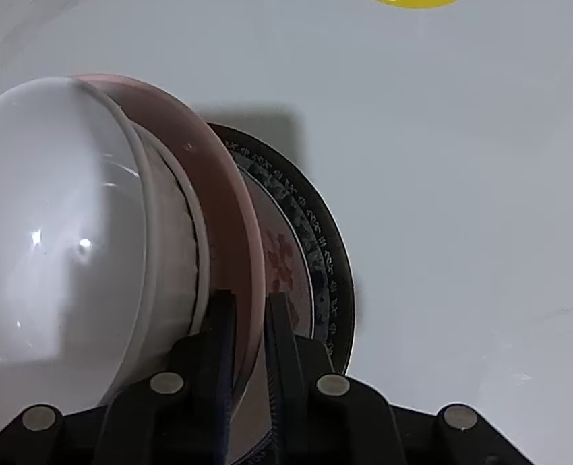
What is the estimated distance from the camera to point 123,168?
0.455 ft

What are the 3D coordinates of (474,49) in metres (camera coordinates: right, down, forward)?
(0.121, -0.111, 0.224)

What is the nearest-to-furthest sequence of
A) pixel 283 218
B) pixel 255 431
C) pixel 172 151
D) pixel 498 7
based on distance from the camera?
pixel 172 151 → pixel 255 431 → pixel 283 218 → pixel 498 7

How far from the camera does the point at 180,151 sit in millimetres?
128

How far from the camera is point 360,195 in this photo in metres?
0.22

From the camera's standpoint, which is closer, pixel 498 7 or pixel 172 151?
pixel 172 151

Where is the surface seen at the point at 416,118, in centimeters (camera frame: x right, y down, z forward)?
(7.5, -6.3, 22.1)

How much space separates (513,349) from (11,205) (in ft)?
0.79

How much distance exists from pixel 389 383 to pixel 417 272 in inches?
2.25

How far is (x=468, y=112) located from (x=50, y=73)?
1.020 feet

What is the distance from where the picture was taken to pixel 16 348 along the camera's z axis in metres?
0.13

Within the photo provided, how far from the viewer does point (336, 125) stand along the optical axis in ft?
0.75

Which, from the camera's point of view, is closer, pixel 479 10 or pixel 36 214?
pixel 36 214

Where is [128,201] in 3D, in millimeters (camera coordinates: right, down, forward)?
(-58, -11, 145)

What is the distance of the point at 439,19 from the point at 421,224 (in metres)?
0.14

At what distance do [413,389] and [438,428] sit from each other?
5.14 inches

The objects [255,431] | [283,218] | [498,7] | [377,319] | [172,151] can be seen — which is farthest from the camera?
[498,7]

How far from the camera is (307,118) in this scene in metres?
0.23

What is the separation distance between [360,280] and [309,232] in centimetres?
4.2

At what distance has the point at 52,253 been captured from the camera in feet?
0.48

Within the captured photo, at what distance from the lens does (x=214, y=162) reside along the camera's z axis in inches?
4.87

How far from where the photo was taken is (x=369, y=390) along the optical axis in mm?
79

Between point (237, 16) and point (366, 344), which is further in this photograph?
point (237, 16)
